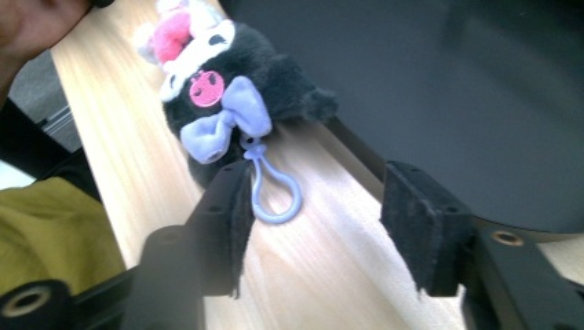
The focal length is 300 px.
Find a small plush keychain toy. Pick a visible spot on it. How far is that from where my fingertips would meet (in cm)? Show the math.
Where the fingertips would meet: at (315, 187), depth: about 11.2 cm
Small plush keychain toy: at (237, 87), depth: about 14.4 cm
Forward = object depth - fingertip depth = 14.4 - 11.2 = 3.2 cm
Right of the fingertips: about -3.5 cm
Down from the fingertips: about -4.6 cm
Total distance = sqrt(forward^2 + right^2 + down^2) = sqrt(3.2^2 + (-3.5)^2 + (-4.6)^2) = 6.6 cm
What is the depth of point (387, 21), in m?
0.198
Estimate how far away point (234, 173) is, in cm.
9.2
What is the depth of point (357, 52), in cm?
19.3
